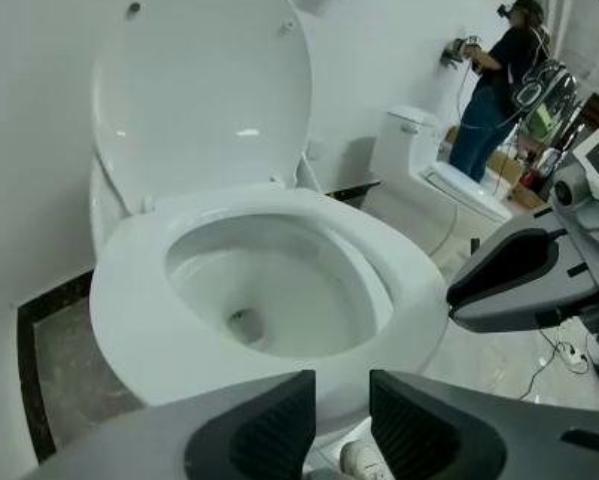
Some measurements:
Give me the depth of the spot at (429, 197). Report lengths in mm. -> 899
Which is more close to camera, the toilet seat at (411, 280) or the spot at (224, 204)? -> toilet seat at (411, 280)
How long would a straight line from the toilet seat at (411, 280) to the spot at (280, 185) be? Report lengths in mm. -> 349
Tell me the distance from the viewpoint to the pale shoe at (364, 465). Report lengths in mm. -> 364
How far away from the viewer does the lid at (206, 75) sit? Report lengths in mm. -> 331
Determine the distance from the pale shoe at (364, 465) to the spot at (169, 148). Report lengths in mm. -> 767
